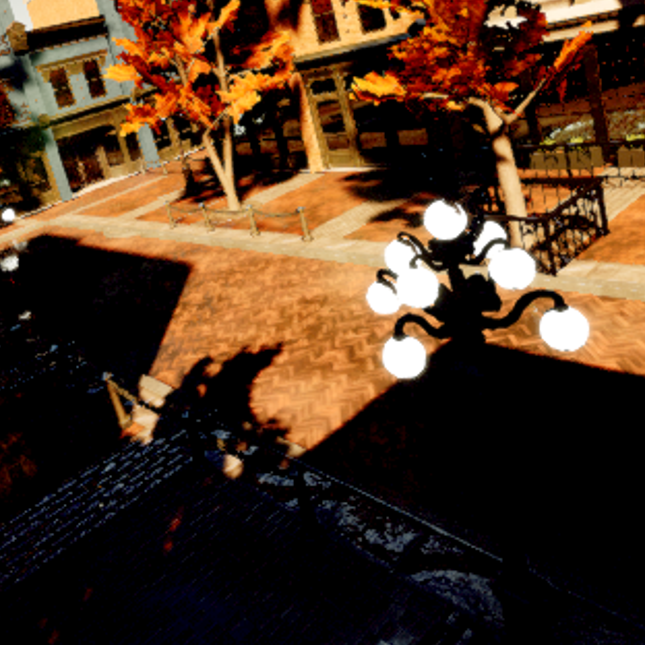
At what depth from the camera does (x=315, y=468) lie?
27.4 feet

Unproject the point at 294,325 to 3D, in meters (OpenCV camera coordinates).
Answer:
(-0.58, 0.01, 12.33)

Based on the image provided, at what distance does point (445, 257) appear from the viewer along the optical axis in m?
4.33

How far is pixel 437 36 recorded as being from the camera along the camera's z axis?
35.0ft

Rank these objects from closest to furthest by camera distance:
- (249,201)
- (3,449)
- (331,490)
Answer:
1. (331,490)
2. (3,449)
3. (249,201)

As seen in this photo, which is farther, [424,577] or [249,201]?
[249,201]

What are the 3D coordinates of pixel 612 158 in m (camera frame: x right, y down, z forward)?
(6.78, -4.04, 16.83)

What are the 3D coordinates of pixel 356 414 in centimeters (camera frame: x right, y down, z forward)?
(37, 116, 948)

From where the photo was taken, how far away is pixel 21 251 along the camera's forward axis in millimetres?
22522

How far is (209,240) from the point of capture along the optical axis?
17951 mm

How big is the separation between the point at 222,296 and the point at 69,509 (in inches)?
261

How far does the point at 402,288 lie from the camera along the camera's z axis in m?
4.10

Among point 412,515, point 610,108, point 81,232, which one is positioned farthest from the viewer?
point 81,232

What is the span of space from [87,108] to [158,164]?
15.9 ft

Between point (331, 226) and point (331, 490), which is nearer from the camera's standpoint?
point (331, 490)

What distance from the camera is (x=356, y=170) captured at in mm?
21559

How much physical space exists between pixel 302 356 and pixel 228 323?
7.80ft

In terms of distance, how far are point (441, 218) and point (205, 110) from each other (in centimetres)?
1450

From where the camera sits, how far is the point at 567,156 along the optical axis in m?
15.1

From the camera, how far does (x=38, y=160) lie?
28.3m

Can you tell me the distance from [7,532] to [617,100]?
50.4 ft

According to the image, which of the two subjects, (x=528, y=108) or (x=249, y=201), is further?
(x=249, y=201)

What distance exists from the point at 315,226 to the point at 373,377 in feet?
25.1
